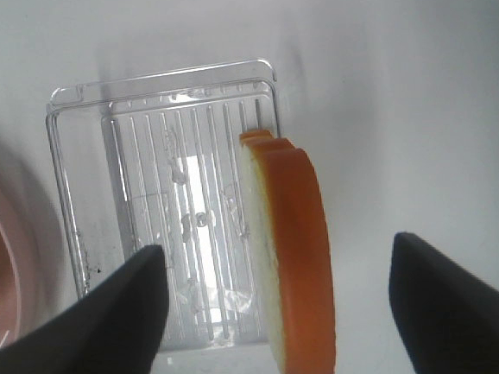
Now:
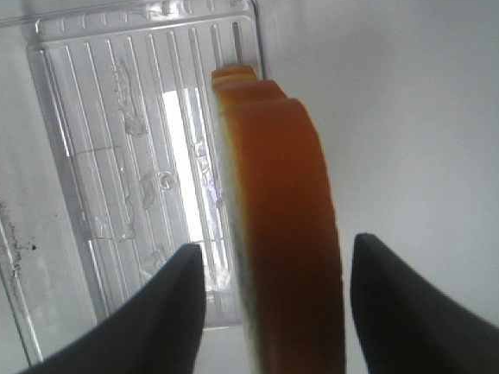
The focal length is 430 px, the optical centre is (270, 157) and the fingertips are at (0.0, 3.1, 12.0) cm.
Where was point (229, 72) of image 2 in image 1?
[252, 135]
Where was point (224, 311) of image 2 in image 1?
[246, 331]
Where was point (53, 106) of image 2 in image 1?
[118, 162]
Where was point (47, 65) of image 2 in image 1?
[115, 131]
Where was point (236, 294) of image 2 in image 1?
[255, 314]
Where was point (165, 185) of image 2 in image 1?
[200, 223]
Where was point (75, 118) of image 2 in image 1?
[134, 171]
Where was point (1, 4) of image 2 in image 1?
[86, 92]
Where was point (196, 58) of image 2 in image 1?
[227, 125]
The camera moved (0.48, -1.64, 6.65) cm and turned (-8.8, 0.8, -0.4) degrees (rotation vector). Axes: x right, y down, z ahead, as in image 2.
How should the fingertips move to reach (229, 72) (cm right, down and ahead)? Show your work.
Match in image 1: (252, 135)
Lens distortion: small
Without the rotation = (252, 135) rotated by (8.8, -0.8, 0.4) degrees = (246, 68)
Parallax in x = 246 - 229 = 17 px
Pixels from centre = 246 - 270 = -24 px
Depth = (focal length · move right - pixels from centre · move ahead) / parallax = (430 · 0.48 - (-24) · 6.65) / 17 = (206.4 - (-159.6)) / 17 = 366 / 17 = 21.5 cm
Right of the camera = (x - centre x) · depth / focal length = (229 - 270) · 21.5 / 430 = -2.0 cm
Down from the camera = (y - centre y) · depth / focal length = (72 - 157) · 21.5 / 430 = -4.2 cm
From the fingertips = (right, down, depth) - fingertips = (-2.0, -4.2, 21.5) - (0.0, 3.1, 12.0) = (-2.0, -7.3, 9.5) cm
Between the fingers? no
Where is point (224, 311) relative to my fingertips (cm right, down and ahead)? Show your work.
Match in image 1: (246, 331)
Lens distortion: small
Without the rotation = (246, 331) rotated by (8.8, -0.8, 0.4) degrees = (240, 258)
Parallax in y = 258 - 311 = -53 px
Pixels from centre = 258 - 157 = 101 px
Depth = (focal length · move down - pixels from centre · move ahead) / parallax = (430 · (-1.64) - 101 · 6.65) / (-53) = (-705.2 - 671.65) / (-53) = -1376.85 / (-53) = 26.0 cm
Right of the camera = (x - centre x) · depth / focal length = (224 - 270) · 26.0 / 430 = -2.8 cm
Down from the camera = (y - centre y) · depth / focal length = (311 - 157) · 26.0 / 430 = 9.3 cm
From the fingertips = (right, down, depth) - fingertips = (-2.8, 9.3, 26.0) - (0.0, 3.1, 12.0) = (-2.8, 6.2, 14.0) cm
Between the fingers? no
